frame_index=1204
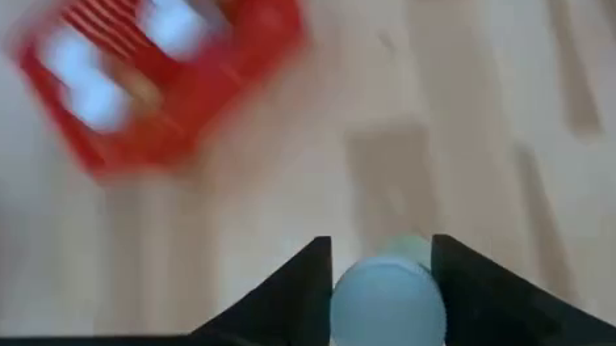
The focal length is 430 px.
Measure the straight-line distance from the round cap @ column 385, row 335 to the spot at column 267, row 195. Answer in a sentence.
Taking depth into account, the round cap @ column 385, row 335 and the spot at column 267, row 195 are 167 millimetres apart.
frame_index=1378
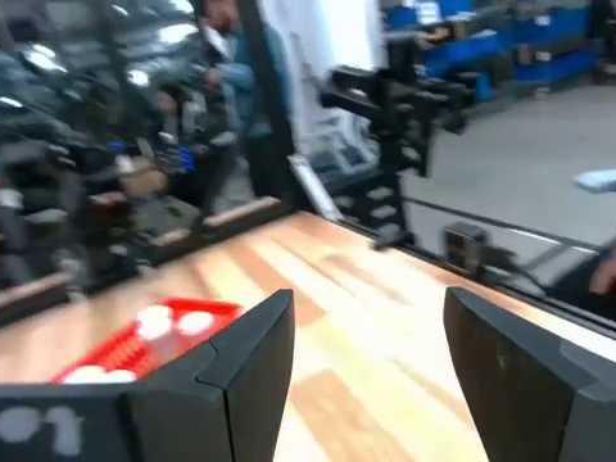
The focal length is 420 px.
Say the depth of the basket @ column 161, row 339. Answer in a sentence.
The depth of the basket @ column 161, row 339 is 389 millimetres.
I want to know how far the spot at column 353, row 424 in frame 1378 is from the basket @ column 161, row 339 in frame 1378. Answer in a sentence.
The basket @ column 161, row 339 in frame 1378 lies at a distance from the spot at column 353, row 424 in frame 1378 of about 192 millimetres.
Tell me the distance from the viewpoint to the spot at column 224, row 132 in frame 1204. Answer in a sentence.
Seen from the camera, the spot at column 224, row 132 in frame 1204 lies at a depth of 265 millimetres.
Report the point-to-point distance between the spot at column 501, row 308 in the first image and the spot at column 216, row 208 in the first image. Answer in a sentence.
The actual distance between the spot at column 501, row 308 in the first image and the spot at column 216, row 208 in the first image is close to 210 millimetres.
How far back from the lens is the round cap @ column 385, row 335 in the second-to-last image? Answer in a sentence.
The z-distance from the camera to the round cap @ column 385, row 335 in the second-to-last image is 88 millimetres.
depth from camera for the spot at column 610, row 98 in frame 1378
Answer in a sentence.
In camera coordinates, the spot at column 610, row 98 in frame 1378 has a depth of 4398 millimetres.
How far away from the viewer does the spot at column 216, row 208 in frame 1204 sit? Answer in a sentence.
The range from the camera to the spot at column 216, row 208 in frame 1204 is 257 millimetres.
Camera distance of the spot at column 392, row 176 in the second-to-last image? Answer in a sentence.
Measured from the camera, the spot at column 392, row 176 in the second-to-last image is 232 millimetres away.
